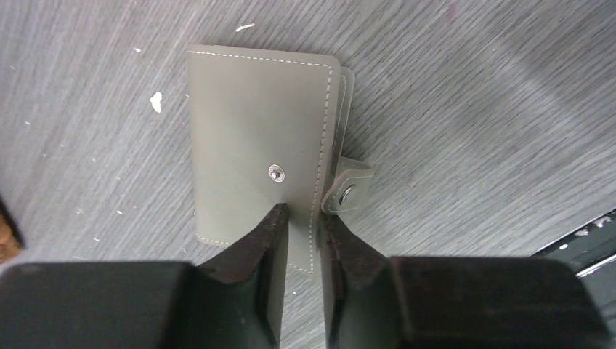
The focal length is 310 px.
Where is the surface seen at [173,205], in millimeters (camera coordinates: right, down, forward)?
(-82, 17, 191)

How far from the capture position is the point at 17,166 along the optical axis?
20.9 cm

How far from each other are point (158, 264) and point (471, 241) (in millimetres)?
158

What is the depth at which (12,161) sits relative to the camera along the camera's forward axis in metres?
0.208

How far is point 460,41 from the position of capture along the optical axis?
129mm

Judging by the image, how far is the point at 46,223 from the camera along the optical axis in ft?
0.728

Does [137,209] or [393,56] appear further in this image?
[137,209]

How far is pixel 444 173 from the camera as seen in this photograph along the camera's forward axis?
148mm

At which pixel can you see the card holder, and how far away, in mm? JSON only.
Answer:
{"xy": [255, 145], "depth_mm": 142}

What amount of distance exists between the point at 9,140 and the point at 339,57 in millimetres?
221

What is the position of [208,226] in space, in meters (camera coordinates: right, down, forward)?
(-0.054, 0.027, 0.169)

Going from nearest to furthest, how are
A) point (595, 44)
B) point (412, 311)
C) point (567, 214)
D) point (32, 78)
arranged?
1. point (412, 311)
2. point (595, 44)
3. point (567, 214)
4. point (32, 78)

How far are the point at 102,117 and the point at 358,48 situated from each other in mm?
150

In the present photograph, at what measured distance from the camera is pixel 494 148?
0.139 metres

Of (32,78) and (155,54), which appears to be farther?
(32,78)

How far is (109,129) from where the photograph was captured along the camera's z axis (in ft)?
0.599

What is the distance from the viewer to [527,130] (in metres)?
0.134

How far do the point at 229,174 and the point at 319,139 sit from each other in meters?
0.050
